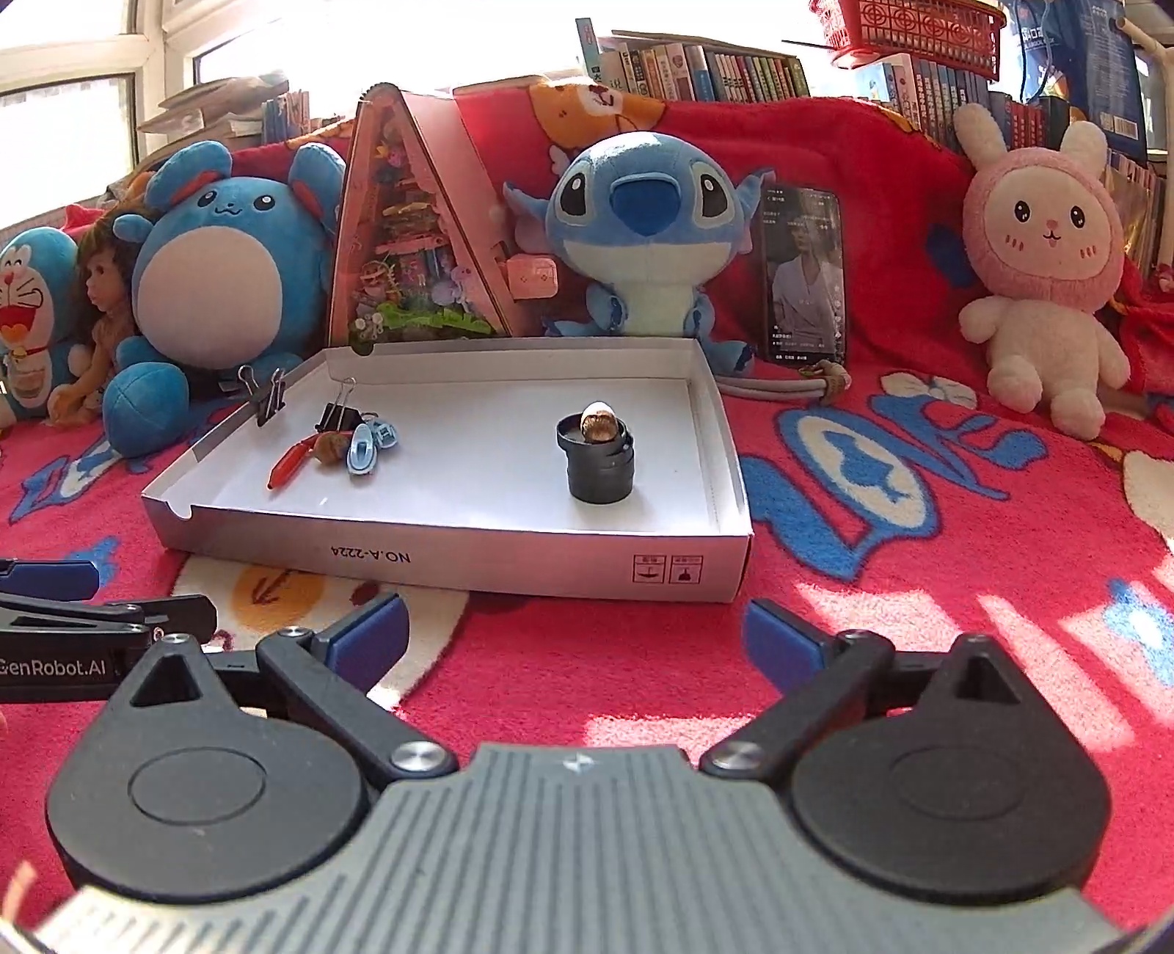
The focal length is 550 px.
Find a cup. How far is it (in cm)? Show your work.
Position in the image: (599, 470)
Edges: (567, 459), (634, 459)
Span in the image = 634 - 567 = 67 px
Real span ≈ 3.2 cm
Distance from the camera = focal length · real span / span in the image = 550 · 3.2 / 67 = 26.3 cm
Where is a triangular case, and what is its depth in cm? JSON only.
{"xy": [412, 243], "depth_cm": 38.9}
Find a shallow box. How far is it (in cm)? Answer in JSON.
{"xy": [470, 566], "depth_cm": 21.0}
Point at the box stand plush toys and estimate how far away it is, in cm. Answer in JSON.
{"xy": [639, 235], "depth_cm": 34.5}
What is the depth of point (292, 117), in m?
0.419
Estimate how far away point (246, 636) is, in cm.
19.1
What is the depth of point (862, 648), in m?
0.081
